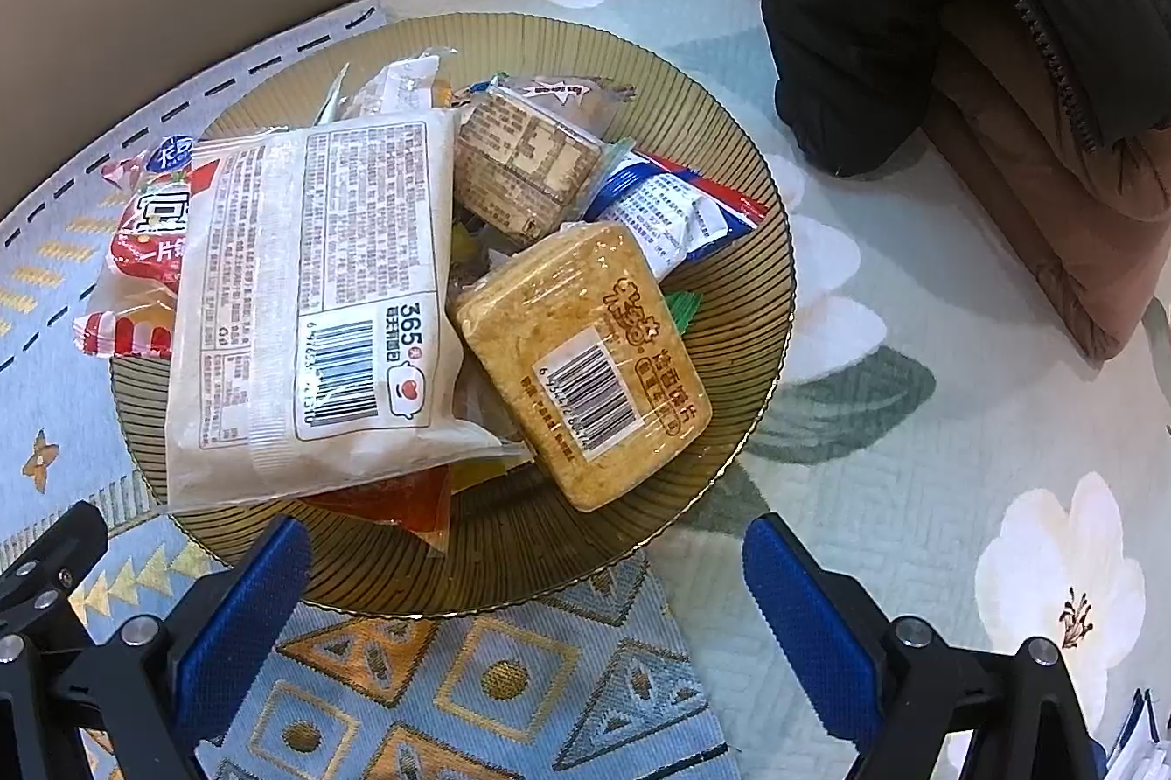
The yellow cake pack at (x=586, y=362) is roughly 6cm across.
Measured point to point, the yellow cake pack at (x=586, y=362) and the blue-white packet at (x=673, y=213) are 8cm apart.
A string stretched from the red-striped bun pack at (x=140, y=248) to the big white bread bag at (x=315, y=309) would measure 9cm.
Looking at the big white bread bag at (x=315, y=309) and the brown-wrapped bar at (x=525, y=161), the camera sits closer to the big white bread bag.
